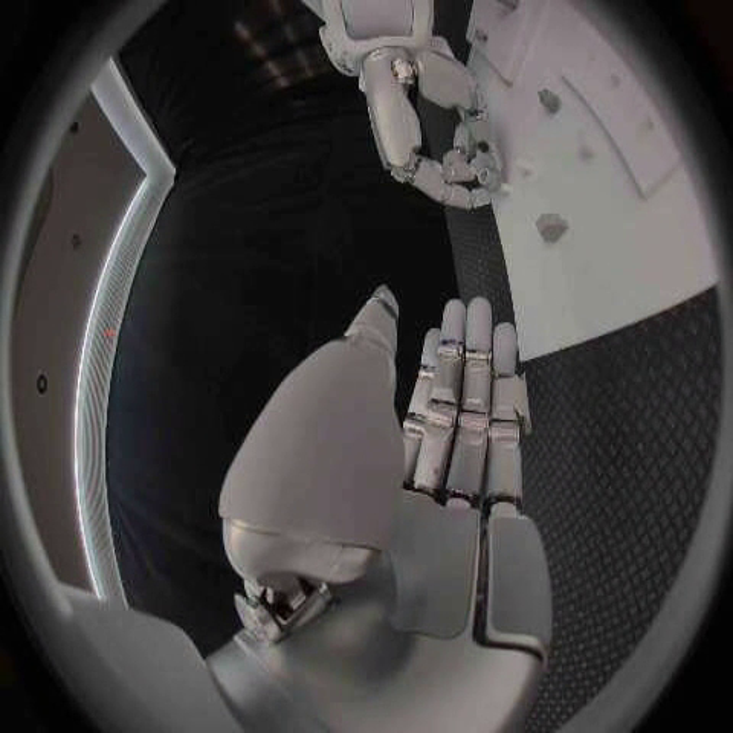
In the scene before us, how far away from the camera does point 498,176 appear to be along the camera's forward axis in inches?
6.38

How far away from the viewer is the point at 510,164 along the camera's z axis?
142 mm

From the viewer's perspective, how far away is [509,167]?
146mm

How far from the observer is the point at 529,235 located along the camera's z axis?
140 millimetres

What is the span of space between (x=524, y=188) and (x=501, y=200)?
0.138 feet

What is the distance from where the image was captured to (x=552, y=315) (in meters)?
0.128

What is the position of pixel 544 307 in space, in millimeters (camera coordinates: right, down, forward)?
(148, -40, 136)

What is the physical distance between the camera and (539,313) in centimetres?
14.4

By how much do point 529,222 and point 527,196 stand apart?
2.1cm

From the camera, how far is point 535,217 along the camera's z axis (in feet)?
0.421

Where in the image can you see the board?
(611, 197)

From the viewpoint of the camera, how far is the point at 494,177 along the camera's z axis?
0.165m

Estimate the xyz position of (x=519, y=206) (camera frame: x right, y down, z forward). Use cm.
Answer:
(14.5, -12.4, 14.6)
